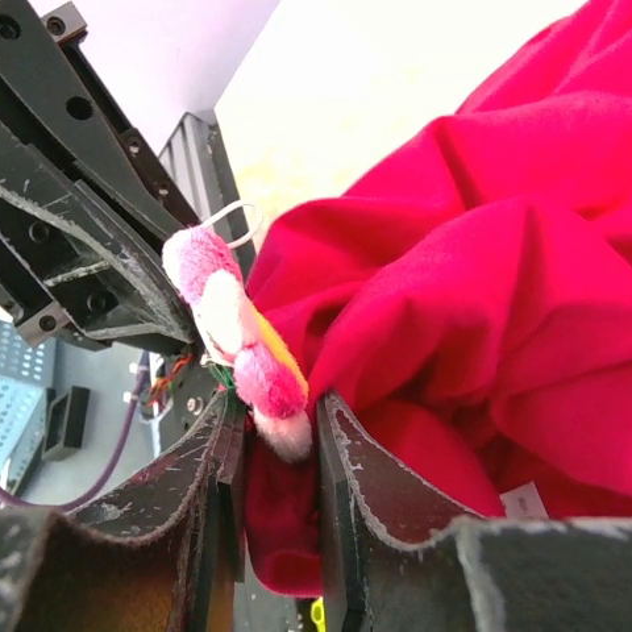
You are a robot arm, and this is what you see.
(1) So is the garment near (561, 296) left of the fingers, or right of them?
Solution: right
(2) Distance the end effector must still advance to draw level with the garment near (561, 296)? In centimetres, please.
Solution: 2.7
